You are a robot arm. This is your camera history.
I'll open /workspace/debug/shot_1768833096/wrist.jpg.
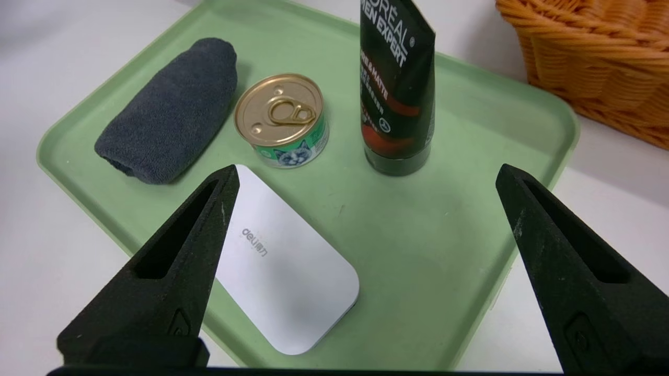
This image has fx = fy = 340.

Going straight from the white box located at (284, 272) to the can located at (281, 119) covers 10.8 centimeters.
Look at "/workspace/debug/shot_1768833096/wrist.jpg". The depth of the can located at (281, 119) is 24.0 centimeters.
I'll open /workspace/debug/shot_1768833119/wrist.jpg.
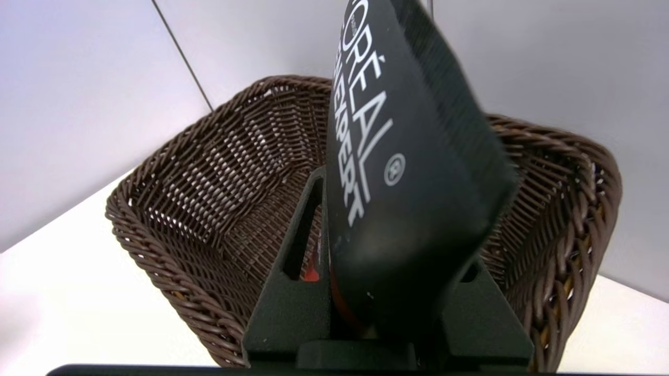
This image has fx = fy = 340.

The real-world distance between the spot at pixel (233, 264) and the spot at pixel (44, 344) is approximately 18.3 centimeters.
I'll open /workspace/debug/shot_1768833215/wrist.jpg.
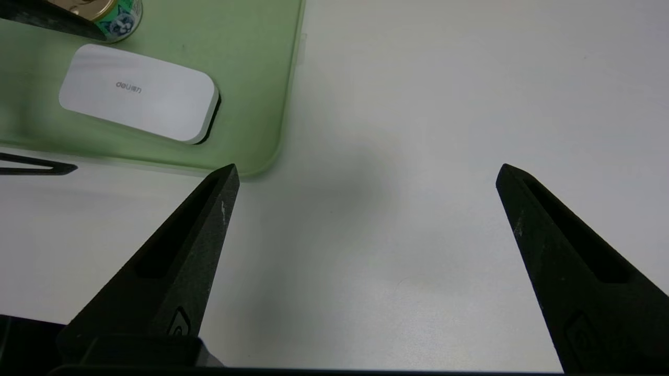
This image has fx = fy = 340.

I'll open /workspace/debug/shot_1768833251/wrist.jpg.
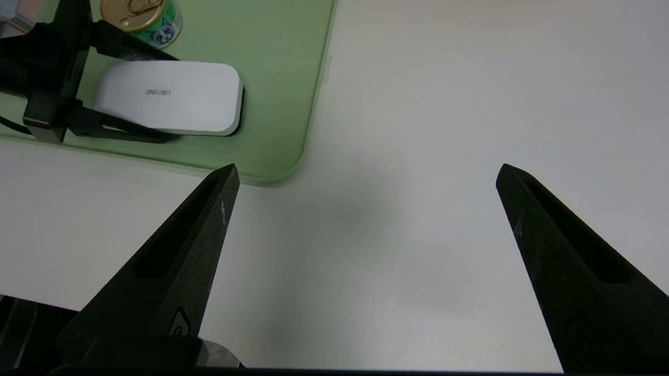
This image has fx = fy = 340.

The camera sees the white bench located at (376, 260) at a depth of 29.2 centimeters.
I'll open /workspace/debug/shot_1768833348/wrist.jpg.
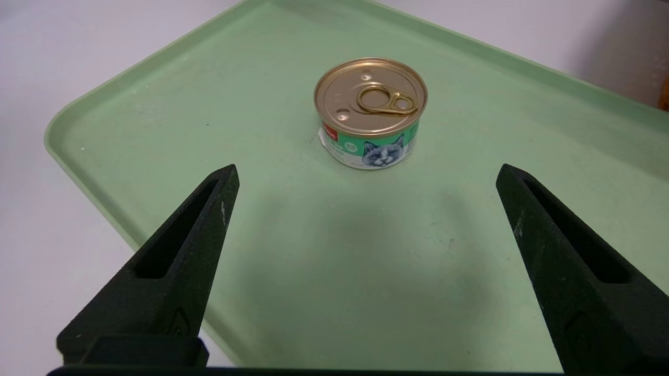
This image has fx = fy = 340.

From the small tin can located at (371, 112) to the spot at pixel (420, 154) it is 4.7 centimeters.
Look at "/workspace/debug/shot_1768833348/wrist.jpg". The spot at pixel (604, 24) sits 28.5 centimeters from the camera.
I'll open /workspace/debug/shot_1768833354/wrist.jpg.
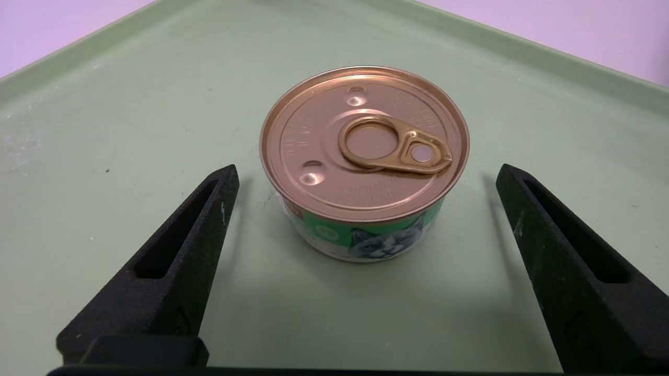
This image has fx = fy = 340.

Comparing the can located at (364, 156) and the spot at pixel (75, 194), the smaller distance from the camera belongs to the can located at (364, 156).
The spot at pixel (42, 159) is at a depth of 16.1 centimeters.
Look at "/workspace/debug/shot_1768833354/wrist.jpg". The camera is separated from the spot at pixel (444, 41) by 19.5 centimeters.
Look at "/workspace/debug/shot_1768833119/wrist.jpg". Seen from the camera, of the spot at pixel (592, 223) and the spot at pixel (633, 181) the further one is the spot at pixel (633, 181).
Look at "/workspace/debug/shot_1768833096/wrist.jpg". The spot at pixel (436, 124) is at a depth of 26.0 centimeters.
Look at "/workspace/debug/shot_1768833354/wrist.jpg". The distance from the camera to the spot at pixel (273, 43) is 20.3 centimeters.
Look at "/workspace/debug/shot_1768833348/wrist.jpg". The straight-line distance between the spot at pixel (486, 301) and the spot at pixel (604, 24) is 27.6 centimeters.
